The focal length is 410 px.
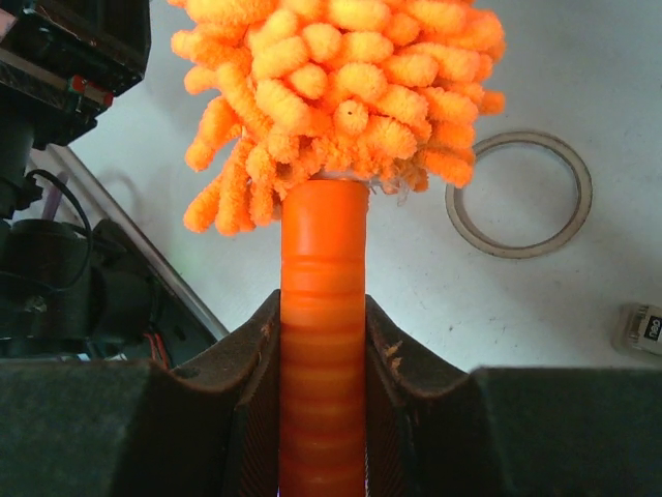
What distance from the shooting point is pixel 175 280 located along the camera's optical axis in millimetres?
374

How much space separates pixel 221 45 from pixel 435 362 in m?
0.09

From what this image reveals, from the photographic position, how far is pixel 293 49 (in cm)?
9.5

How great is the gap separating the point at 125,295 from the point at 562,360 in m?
0.32

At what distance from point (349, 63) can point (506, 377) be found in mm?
87

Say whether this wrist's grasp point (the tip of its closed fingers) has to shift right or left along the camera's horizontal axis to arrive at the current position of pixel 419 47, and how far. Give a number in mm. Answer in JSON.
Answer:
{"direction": "right", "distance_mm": 24}

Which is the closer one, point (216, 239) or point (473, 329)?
point (473, 329)

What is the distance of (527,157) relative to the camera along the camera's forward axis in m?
0.29

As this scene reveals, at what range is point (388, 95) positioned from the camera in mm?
100

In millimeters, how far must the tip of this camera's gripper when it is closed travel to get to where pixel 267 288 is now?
199

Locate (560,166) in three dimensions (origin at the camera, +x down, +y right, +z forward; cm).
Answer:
(-6.0, 16.0, 28.2)

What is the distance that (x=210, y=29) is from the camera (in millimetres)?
104

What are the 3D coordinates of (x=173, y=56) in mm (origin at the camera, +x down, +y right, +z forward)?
(-208, -166, 430)

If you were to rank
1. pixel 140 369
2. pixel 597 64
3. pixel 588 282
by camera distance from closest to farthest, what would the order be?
pixel 140 369 < pixel 588 282 < pixel 597 64

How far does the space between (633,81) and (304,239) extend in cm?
29.4

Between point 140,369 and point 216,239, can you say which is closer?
point 140,369

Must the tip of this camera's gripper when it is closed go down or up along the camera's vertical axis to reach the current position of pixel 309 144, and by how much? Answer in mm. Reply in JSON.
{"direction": "up", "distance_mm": 45}

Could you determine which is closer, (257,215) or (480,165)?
(257,215)

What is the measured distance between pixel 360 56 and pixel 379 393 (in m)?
0.08

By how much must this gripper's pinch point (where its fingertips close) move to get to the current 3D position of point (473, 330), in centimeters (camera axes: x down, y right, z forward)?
(3.6, 10.0, 13.2)

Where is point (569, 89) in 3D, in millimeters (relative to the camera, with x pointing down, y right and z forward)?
(-117, 171, 290)

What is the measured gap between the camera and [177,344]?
352 millimetres

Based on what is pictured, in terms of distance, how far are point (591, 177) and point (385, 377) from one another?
26.7 centimetres

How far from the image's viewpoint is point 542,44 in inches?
11.91

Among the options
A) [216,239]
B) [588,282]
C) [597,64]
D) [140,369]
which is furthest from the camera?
[216,239]

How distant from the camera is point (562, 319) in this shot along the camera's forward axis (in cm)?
26.5

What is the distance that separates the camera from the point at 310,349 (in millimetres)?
108
